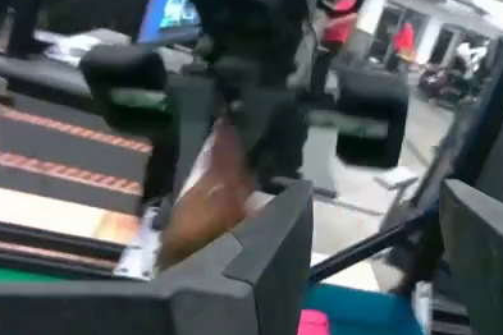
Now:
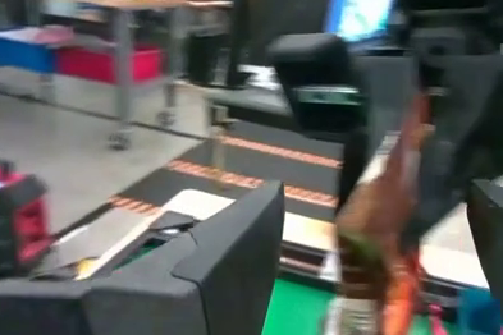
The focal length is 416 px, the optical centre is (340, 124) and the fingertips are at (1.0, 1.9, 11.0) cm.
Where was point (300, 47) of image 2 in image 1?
[114, 58]
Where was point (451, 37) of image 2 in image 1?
[247, 68]
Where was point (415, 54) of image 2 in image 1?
[218, 77]
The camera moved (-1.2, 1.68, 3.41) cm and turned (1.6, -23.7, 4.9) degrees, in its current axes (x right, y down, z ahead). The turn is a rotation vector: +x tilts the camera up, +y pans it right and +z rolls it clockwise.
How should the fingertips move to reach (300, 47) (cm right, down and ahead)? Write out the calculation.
Match in image 1: (114, 58)
Lens distortion: small
With the camera's turn undone = (114, 58) rotated by (-1.6, 23.7, -4.9) degrees = (302, 87)
Disparity in y = 87 - 47 = 40 px
Pixels from centre = 87 - 124 = -37 px
Depth = (focal length · move down - pixels from centre · move ahead) / disparity = (416 · 1.68 - (-37) · 3.41) / 40 = (698.88 - (-126.17)) / 40 = 825.05 / 40 = 20.6 cm
Right of the camera = (x - centre x) · depth / focal length = (300 - 340) · 20.6 / 416 = -2.0 cm
Down from the camera = (y - centre y) · depth / focal length = (47 - 124) · 20.6 / 416 = -3.8 cm
Offset = (right, down, depth) - fingertips = (-2.0, -3.8, 20.6) - (1.0, 1.9, 11.0) = (-3.0, -5.7, 9.6) cm
Is that point where the fingertips would close? no
